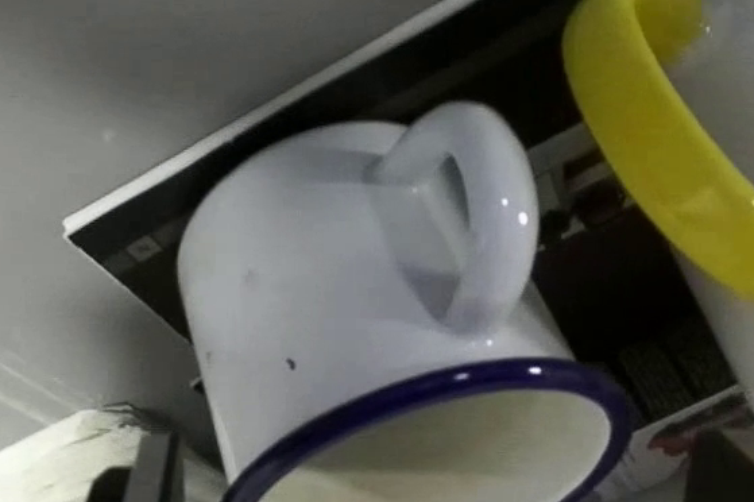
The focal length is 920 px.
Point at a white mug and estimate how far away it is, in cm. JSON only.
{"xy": [304, 251], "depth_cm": 19.2}
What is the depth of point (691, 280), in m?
0.201
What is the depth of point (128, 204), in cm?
21.8
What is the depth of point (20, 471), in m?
0.294
